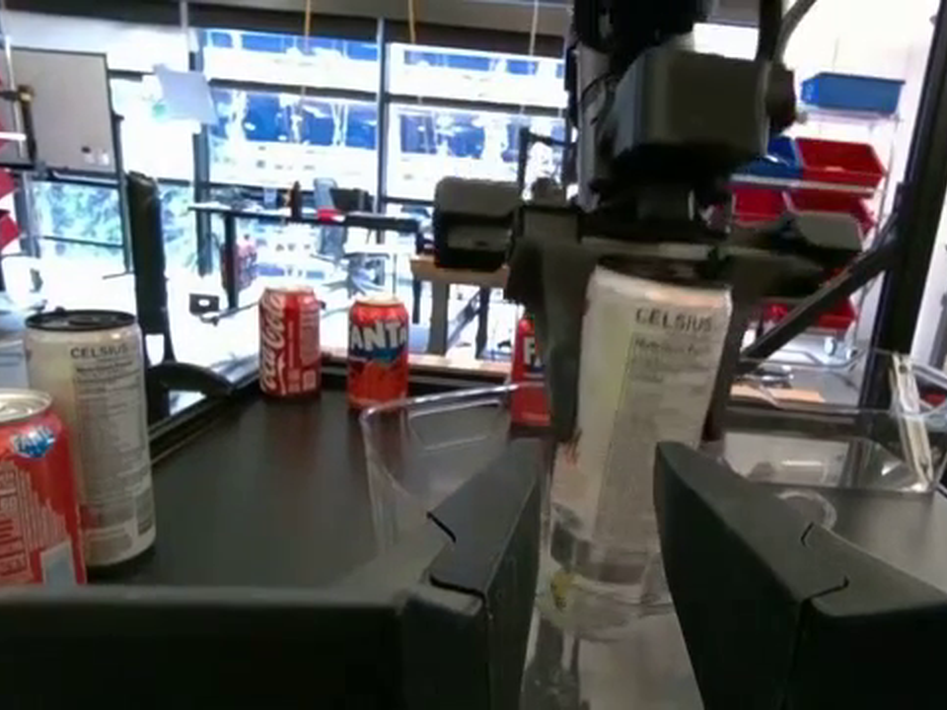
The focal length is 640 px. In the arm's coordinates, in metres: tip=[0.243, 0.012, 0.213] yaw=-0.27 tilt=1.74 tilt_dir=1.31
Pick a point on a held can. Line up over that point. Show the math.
Held can: pixel (644, 426)
Where the gripper would land: below the picture
Error right in the picture ≈ 0.030 m
Error up in the picture ≈ 0.132 m
Picture right, in the arm's axes = (cos(yaw), sin(yaw)) = (cos(-0.27), sin(-0.27)) = (0.964, -0.267)
Picture up, in the arm's axes = (-sin(yaw), cos(yaw)) = (0.267, 0.964)
Move = error right × picture right + error up × picture up = 0.030 × (0.964, -0.267) + 0.132 × (0.267, 0.964) = (0.064, 0.119) m
Goal = tip + move = (0.243, 0.012) + (0.064, 0.119) = (0.307, 0.131) m
Distance to move = √(0.064² + 0.119²) = 0.135 m
Lined up to begin with (within 0.02 m)? 0.135 ≥ 0.02, so no
